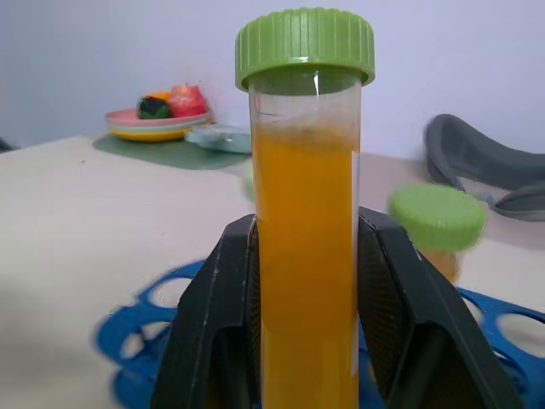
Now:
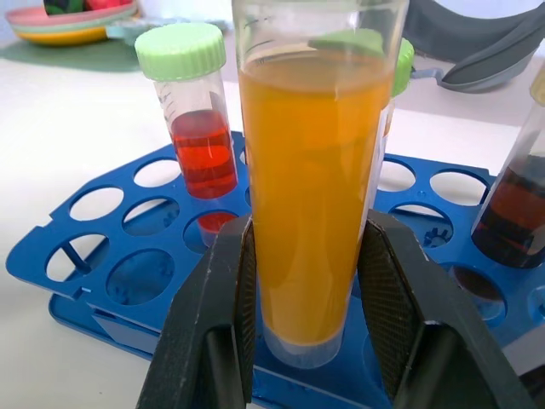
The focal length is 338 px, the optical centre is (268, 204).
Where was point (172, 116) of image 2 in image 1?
hidden
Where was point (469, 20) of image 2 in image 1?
[519, 153]
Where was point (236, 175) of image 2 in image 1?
hidden
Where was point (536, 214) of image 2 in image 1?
out of view
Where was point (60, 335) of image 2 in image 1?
out of view
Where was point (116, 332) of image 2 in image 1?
out of view
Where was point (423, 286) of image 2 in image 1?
on the gripper
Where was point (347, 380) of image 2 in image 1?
out of view
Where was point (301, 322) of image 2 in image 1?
out of view
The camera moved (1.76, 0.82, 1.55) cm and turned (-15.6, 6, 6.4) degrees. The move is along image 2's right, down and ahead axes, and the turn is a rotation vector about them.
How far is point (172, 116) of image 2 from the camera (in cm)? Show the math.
Same point in image 1: hidden, so can't triangulate
Depth ≈ 14.3 cm
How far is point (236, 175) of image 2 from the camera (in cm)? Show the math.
Same point in image 1: hidden, so can't triangulate
Depth ≈ 17.4 cm
